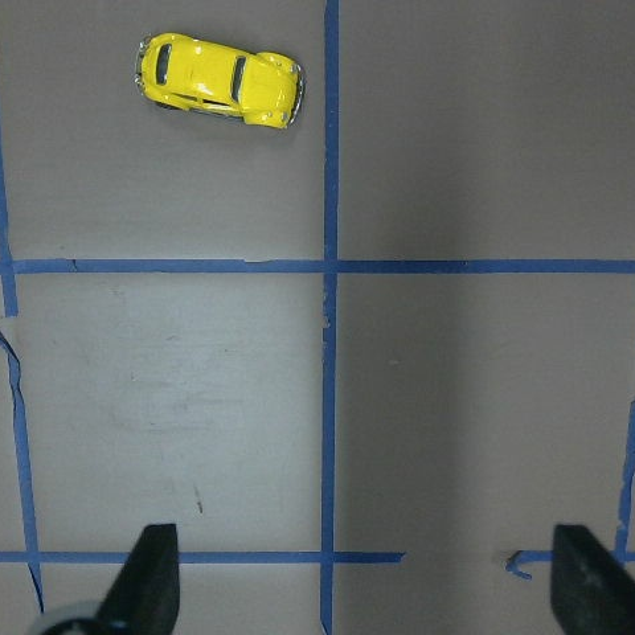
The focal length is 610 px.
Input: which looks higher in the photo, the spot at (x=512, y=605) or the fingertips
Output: the fingertips
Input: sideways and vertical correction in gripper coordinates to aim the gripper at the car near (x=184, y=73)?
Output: left: 0.099m, then up: 0.195m
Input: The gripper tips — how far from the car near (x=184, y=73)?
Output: 0.347m
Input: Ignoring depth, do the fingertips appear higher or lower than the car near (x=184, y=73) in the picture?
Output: lower
